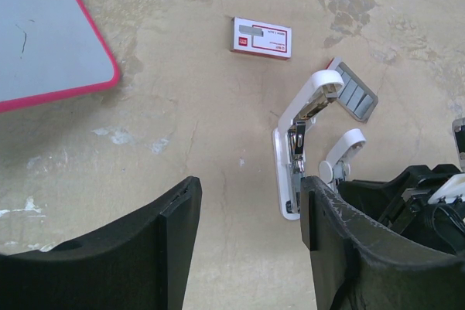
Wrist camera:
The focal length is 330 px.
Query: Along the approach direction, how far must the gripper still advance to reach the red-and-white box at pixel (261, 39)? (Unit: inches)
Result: 9.5
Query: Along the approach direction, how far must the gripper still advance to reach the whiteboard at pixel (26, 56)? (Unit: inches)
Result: 4.2
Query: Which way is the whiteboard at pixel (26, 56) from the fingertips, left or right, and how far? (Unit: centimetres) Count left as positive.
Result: +16.1
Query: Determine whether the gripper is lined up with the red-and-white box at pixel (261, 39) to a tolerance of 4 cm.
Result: no
